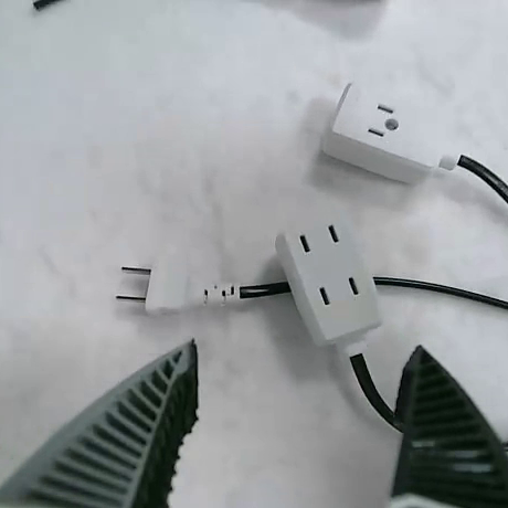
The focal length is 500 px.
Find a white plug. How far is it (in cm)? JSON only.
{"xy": [378, 135], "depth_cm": 20.4}
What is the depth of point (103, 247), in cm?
20.5
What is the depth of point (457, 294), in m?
0.196
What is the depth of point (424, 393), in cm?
10.3
